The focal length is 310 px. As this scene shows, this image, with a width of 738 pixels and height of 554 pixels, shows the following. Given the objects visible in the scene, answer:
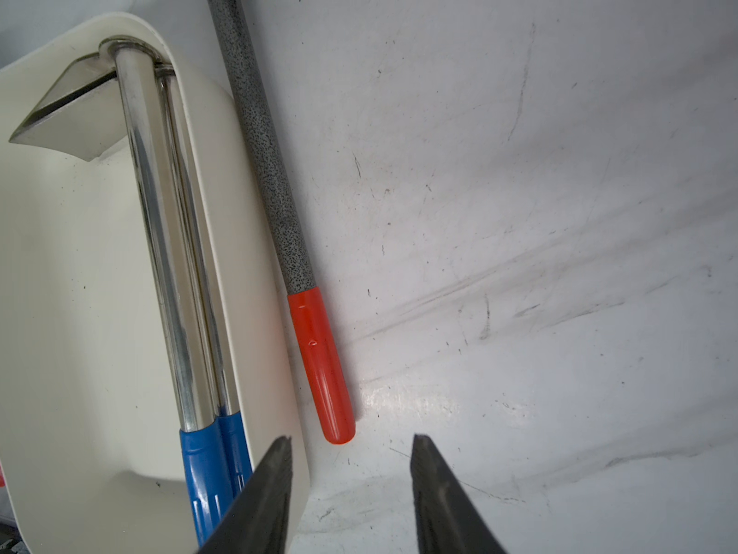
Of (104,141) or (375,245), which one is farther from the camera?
(104,141)

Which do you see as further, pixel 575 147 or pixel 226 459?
pixel 226 459

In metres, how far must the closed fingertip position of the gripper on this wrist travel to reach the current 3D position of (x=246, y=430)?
0.111

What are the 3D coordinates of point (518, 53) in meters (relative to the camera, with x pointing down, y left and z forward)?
(-0.126, -0.090, 0.193)

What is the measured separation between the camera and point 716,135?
7.03 inches

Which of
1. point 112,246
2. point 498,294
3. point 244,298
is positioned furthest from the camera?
point 112,246

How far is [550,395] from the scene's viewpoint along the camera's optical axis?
0.702ft

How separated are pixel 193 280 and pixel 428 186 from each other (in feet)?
0.561

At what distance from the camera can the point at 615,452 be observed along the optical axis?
210 millimetres

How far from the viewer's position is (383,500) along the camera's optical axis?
9.91 inches

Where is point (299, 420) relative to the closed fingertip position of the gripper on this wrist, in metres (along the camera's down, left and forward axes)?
(0.060, 0.054, 0.160)

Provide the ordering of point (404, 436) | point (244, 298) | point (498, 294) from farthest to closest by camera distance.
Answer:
point (404, 436)
point (498, 294)
point (244, 298)

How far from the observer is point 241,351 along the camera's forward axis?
0.182 meters

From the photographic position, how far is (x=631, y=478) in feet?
0.689

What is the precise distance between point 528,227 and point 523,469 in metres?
0.157

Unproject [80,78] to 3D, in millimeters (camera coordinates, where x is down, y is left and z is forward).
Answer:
(-124, 193, 196)

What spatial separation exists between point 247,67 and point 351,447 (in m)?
0.275

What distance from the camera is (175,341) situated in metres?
0.202

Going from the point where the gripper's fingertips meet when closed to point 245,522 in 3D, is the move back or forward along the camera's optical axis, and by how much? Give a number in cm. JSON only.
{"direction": "back", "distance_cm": 3.4}

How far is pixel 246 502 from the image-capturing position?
0.066 m

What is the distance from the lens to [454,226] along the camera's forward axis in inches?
8.38

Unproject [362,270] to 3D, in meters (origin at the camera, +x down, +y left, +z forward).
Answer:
(-0.005, 0.006, 0.231)

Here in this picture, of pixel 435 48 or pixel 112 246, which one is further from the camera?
pixel 112 246

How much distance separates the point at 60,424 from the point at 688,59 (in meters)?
0.538

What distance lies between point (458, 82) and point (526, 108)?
4.4 centimetres

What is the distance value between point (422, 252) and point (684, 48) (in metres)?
0.171

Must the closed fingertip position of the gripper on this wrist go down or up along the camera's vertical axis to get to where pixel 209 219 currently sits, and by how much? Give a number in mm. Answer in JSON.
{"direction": "up", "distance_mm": 81}
